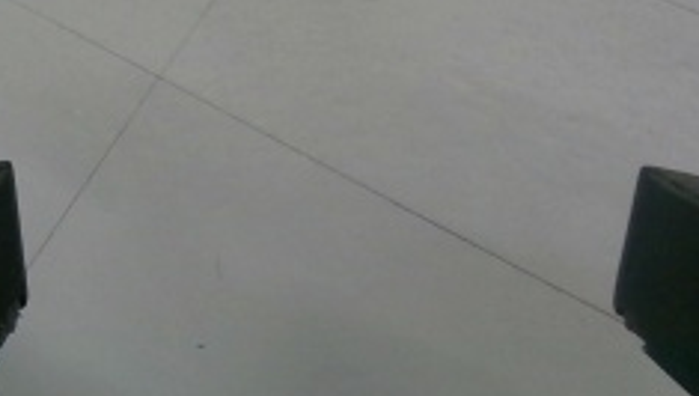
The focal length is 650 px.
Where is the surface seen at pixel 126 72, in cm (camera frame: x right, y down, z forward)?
(-6.7, -3.7, 18.5)

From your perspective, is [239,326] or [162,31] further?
[162,31]

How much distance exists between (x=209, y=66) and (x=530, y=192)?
0.317 feet

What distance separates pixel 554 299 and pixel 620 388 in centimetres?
2.5

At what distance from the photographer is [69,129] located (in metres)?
0.179

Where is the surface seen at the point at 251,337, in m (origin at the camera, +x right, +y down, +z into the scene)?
(-0.026, 0.036, 0.167)

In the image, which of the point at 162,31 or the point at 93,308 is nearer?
the point at 93,308

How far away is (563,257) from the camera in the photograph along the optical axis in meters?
0.177

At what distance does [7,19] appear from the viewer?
187 millimetres

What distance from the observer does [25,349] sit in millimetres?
162

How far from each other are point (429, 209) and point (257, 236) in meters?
0.047

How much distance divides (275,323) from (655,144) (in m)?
0.113

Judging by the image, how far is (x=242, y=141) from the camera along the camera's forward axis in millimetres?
181

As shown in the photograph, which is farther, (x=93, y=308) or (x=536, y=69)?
(x=536, y=69)

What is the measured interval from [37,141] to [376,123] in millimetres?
98

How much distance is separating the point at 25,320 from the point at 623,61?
0.593 feet

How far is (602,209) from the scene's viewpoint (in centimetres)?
18.1

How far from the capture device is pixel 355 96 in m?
0.187

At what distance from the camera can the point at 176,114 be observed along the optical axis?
18.2 centimetres

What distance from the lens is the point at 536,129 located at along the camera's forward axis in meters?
0.187

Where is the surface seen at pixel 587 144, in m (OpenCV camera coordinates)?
(0.064, -0.015, 0.186)
